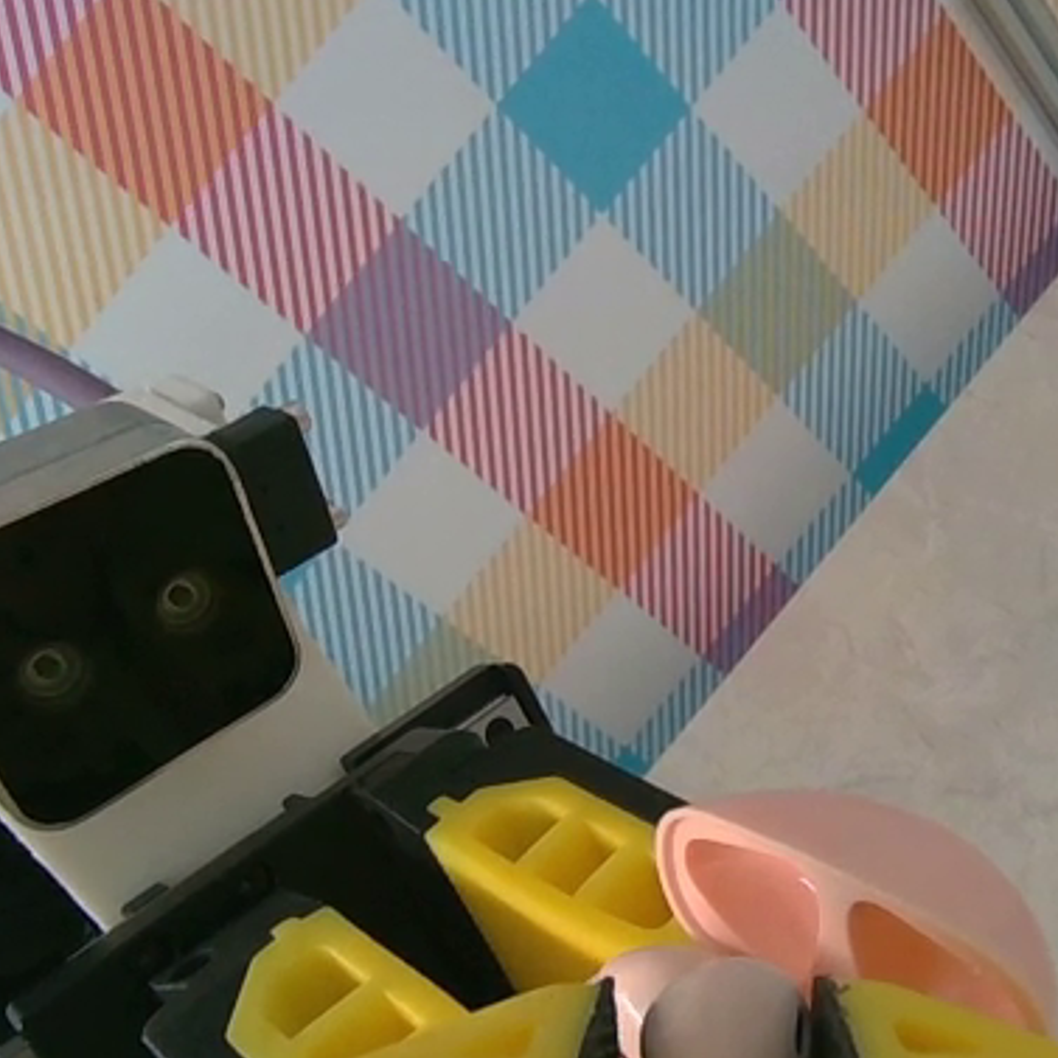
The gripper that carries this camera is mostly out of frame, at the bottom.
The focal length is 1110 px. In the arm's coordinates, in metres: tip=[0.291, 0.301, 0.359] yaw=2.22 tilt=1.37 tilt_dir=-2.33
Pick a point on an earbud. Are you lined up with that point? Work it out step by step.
Earbud: pixel (722, 1042)
Going straight down, the gripper lands at: (711, 1039)
Offset right in the picture ≈ 0.008 m
Offset up in the picture ≈ -0.006 m
Picture right, in the arm's axes = (cos(yaw), sin(yaw)) = (cos(2.22), sin(2.22)) = (-0.605, 0.797)
Picture up, in the arm's axes = (-sin(yaw), cos(yaw)) = (-0.797, -0.605)
Move = offset right × picture right + offset up × picture up = 0.008 × (-0.605, 0.797) + (-0.006) × (-0.797, -0.605) = (0.000, 0.010) m
Target = tip + move = (0.291, 0.301) + (0.000, 0.010) = (0.291, 0.311) m
Length of the move = √(0.000² + 0.010²) = 0.010 m
Lined up (within 0.02 m)? 0.010 < 0.02, so yes
